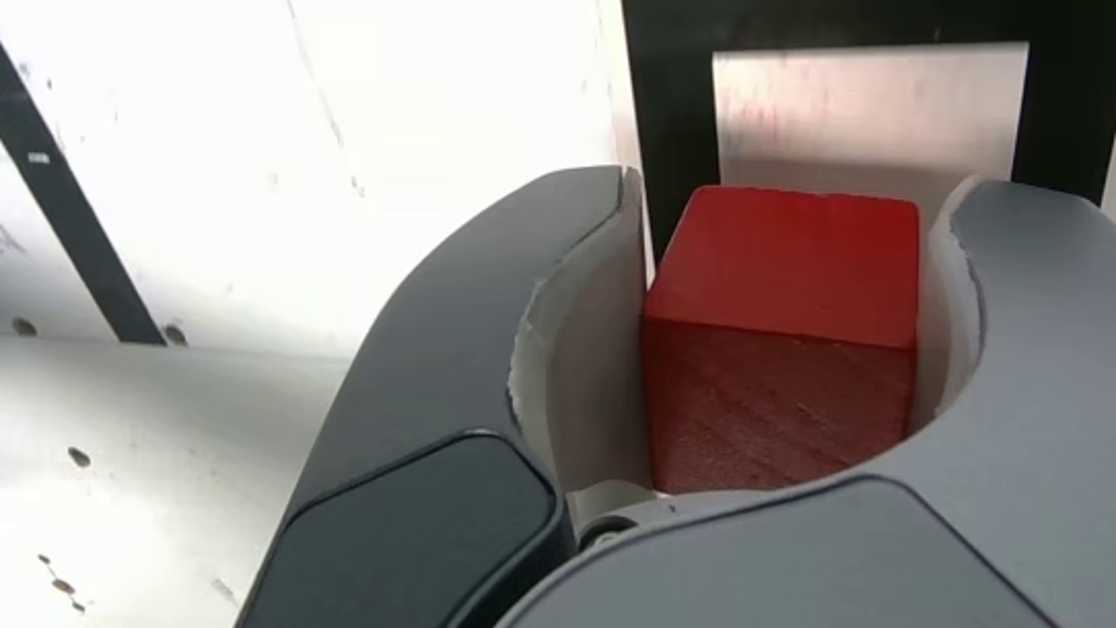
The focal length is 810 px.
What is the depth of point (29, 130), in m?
0.225
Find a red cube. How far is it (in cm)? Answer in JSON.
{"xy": [783, 295], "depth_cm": 11.9}
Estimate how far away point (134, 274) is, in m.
0.248
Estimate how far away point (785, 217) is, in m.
0.136
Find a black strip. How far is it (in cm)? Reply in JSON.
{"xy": [75, 239], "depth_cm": 24.6}
